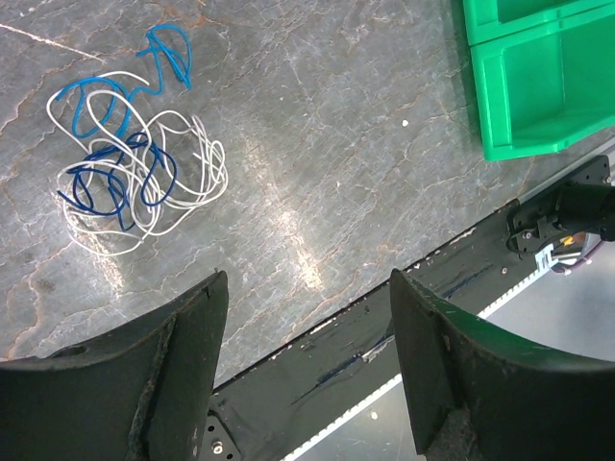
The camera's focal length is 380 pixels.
depth reading for the spot at 382,387 (centimetres):
44.2
lens-to-spot at 518,151 distance (centimetres):
39.4
depth to the spot at 578,287 (centimetres):
57.0
